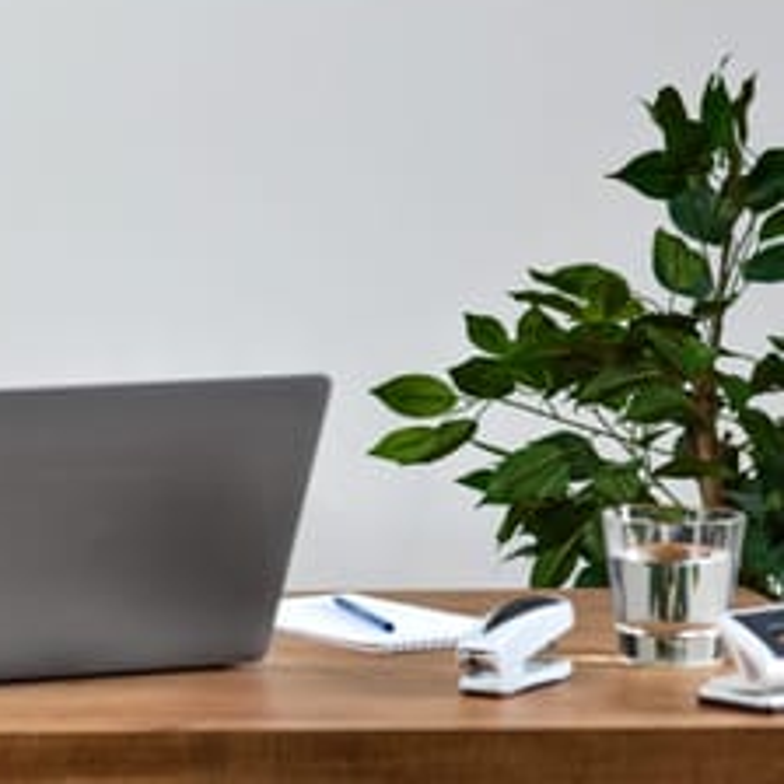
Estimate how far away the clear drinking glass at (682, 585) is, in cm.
321.9
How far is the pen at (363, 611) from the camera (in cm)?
334.8
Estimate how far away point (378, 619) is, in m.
3.334
